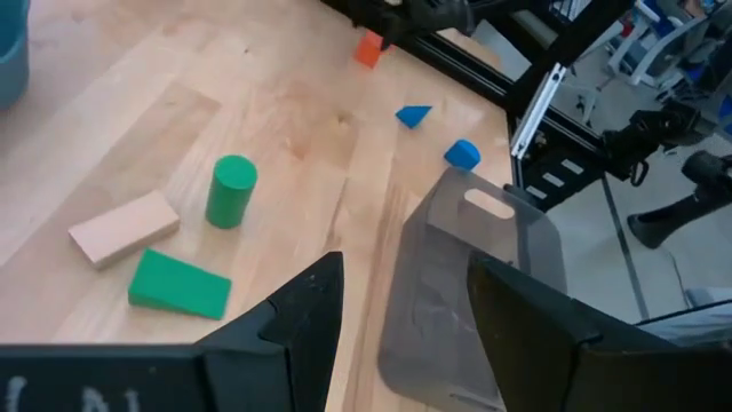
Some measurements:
Q1. 0.8 inches: is the block @ [110, 236] wider than that?
[A] No
[B] Yes
A1. B

Q2. the depth at the block @ [110, 236]?
[A] 19.1 inches
[B] 75.8 inches
[C] 38.1 inches
[D] 9.6 inches
A2. D

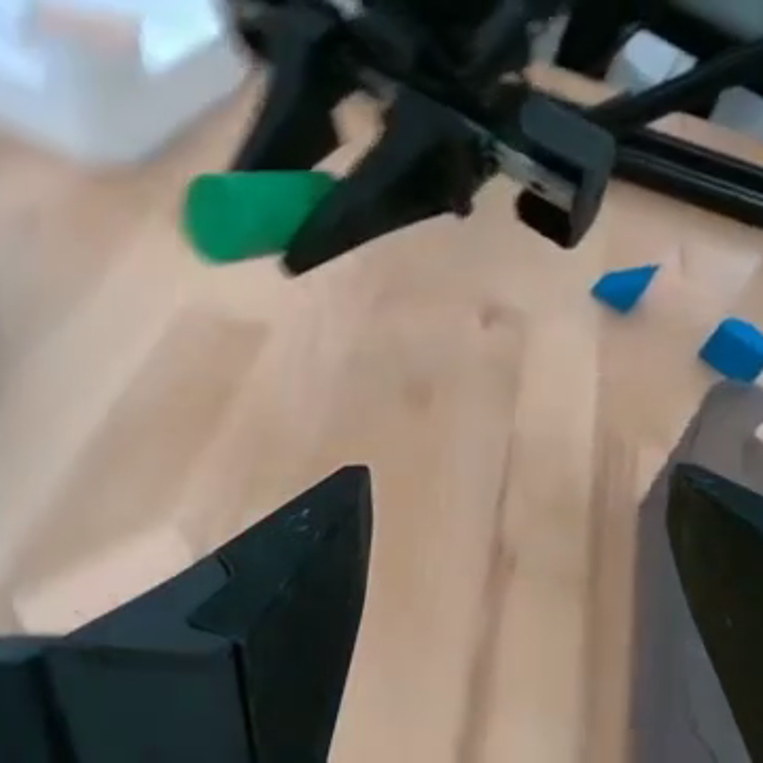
Q3. 2 inches: is the green block wider than that?
[A] Yes
[B] No
A3. B

Q4. the depth at the green block?
[A] 8.8 inches
[B] 4.0 inches
A4. A

